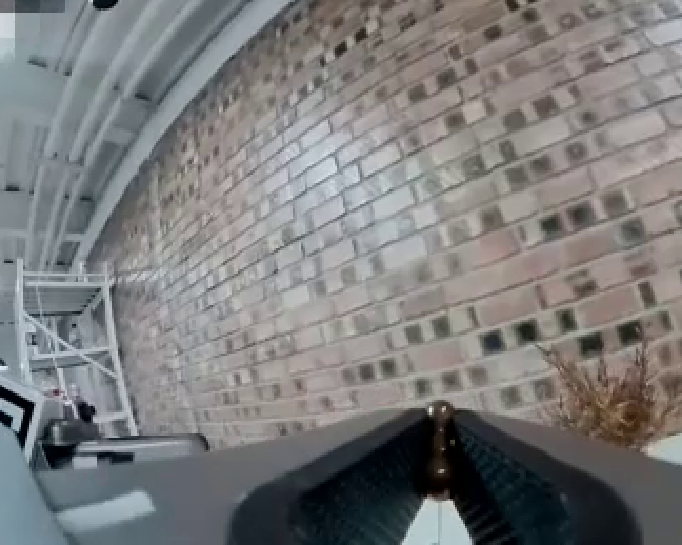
**Question:** Determine whether the point at (217, 127) is positioned farther from the camera than the point at (436, 451).
**Answer:** yes

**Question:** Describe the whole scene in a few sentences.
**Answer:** A large brick wall with pinkish and dark bricks fills most of the view, seen at a tilt through a wide lens. Dark gripper fingers meet at the bottom around a small shiny brown object, with dried plant stems to the right. On the left there is a pale metal frame beneath a white ceiling with pipes or beams.

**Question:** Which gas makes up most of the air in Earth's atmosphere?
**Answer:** Nitrogen makes up most of the air in Earth's atmosphere.

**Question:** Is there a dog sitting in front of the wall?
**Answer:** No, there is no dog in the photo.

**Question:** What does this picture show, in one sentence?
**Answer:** It shows a close view of a dark gripper with a small shiny brown object at its tips, in a room with a brick wall.

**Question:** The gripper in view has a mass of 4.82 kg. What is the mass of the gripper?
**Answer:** The gripper has a mass of 4.82 kg.

**Question:** Tell me whether the point at (222, 190) is closer to the camera than the point at (533, 468).
**Answer:** no

